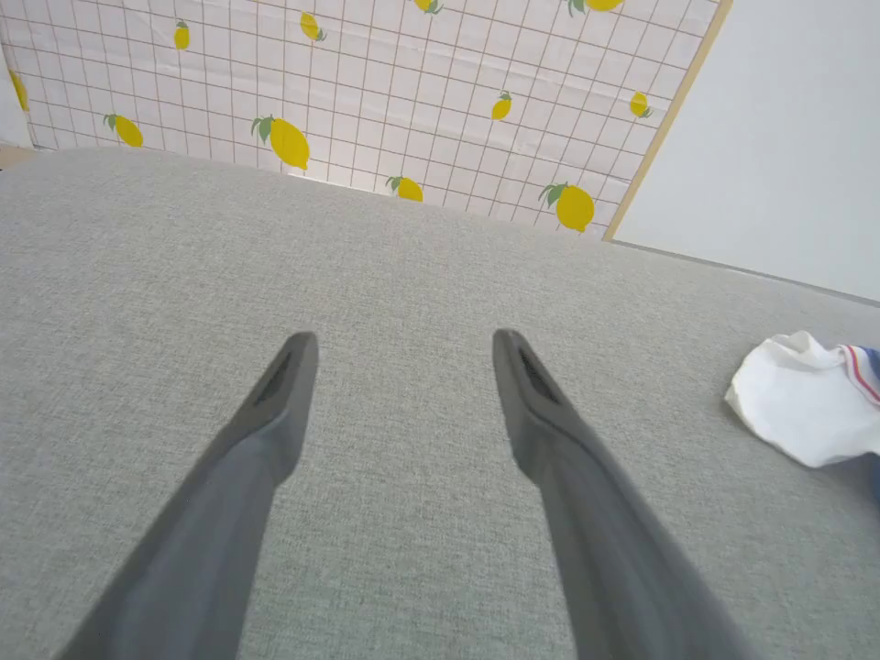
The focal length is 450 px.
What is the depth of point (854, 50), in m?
0.82
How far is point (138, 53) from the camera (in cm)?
82.0
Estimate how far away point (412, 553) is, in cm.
16.2
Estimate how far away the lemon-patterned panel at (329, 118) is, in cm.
89.0
